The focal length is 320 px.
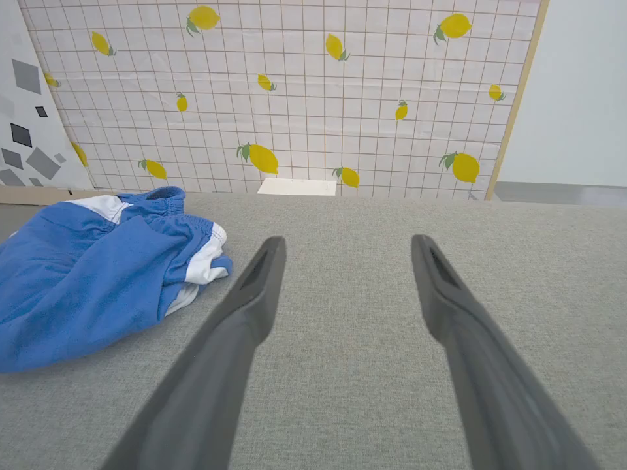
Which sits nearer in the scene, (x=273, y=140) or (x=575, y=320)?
(x=575, y=320)

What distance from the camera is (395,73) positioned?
2.510ft

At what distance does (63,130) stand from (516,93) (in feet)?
4.193

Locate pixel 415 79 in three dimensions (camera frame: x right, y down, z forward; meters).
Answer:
(0.257, -0.393, 0.768)

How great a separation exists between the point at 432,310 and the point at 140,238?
241 mm

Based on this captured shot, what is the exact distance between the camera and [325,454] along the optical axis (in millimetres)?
186

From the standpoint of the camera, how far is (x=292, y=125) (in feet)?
2.871

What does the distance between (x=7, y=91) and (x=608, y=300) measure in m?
1.384

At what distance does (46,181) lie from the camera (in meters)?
1.094

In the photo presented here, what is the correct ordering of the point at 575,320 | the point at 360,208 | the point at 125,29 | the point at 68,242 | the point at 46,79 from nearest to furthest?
the point at 575,320, the point at 68,242, the point at 360,208, the point at 125,29, the point at 46,79

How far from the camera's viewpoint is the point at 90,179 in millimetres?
1065

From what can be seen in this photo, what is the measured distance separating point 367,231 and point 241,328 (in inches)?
11.58

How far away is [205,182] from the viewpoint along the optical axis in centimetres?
102.2

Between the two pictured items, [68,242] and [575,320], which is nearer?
[575,320]

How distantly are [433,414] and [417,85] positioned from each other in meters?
0.784

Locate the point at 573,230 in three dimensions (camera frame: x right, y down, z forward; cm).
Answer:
(31.4, -0.6, 35.7)

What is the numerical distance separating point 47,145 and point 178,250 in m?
1.055

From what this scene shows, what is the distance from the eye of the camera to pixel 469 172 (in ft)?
2.909

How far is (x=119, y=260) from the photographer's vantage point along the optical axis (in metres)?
0.244

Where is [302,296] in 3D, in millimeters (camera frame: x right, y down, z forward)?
(-9, 53, 281)

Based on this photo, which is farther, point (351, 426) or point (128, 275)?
point (128, 275)

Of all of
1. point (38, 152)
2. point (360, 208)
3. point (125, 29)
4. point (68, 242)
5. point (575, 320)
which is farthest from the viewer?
point (38, 152)

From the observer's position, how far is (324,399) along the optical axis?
210mm
